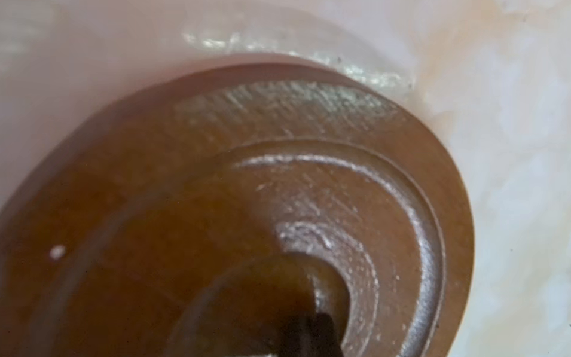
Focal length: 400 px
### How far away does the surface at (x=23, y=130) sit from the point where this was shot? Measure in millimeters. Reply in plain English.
The z-distance from the camera to the surface at (x=23, y=130) is 69 millimeters.

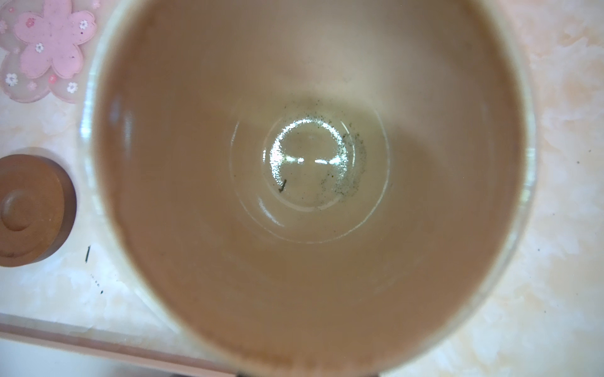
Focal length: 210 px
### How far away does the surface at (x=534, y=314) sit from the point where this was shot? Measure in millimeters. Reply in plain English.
The z-distance from the camera to the surface at (x=534, y=314) is 195 millimeters.

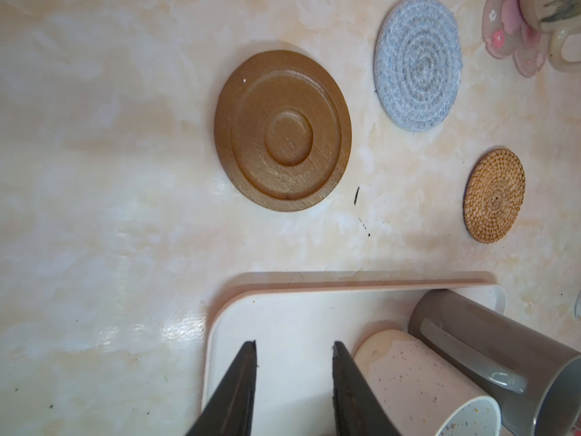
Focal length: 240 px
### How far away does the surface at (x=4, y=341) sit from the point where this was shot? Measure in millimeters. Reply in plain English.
The z-distance from the camera to the surface at (x=4, y=341) is 152 millimeters.

